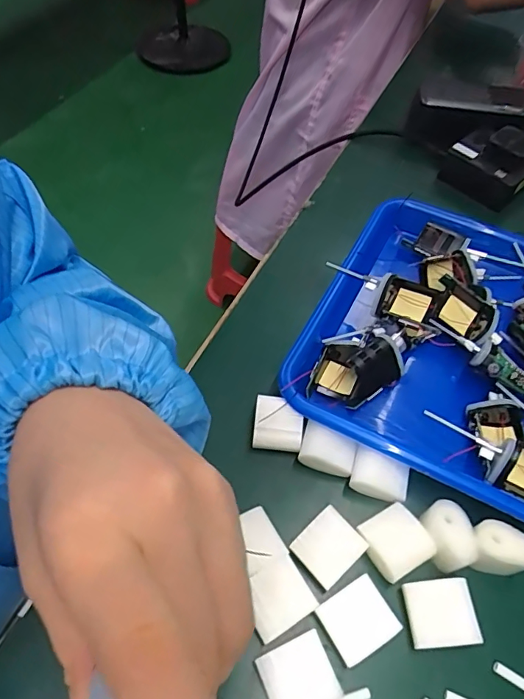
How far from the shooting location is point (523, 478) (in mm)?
315

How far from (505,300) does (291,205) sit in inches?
23.30

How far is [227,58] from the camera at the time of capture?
2.224 metres

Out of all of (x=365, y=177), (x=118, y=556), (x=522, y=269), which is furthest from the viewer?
(x=365, y=177)

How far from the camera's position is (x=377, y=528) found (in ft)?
0.968

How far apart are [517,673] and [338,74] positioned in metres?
0.754

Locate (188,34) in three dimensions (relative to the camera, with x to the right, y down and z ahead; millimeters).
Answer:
(-379, -1613, 2470)

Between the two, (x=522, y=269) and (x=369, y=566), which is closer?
(x=369, y=566)

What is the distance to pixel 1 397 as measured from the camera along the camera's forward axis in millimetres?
172

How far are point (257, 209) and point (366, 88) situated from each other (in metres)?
0.360

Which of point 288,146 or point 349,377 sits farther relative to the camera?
point 288,146

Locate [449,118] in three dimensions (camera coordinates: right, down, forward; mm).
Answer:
(205, -252, 527)

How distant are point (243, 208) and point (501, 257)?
0.703 meters

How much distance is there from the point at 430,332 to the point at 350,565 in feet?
0.605

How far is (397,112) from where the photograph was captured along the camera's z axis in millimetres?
542

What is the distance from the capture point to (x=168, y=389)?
203 millimetres

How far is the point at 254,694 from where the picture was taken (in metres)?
0.260

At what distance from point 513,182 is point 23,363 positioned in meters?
0.473

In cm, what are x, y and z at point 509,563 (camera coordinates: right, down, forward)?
(13.9, 12.0, 27.1)

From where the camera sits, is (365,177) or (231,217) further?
(231,217)

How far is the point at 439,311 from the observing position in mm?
377

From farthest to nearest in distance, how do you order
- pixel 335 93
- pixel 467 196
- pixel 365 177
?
pixel 335 93
pixel 365 177
pixel 467 196

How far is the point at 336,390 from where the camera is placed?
1.165 ft
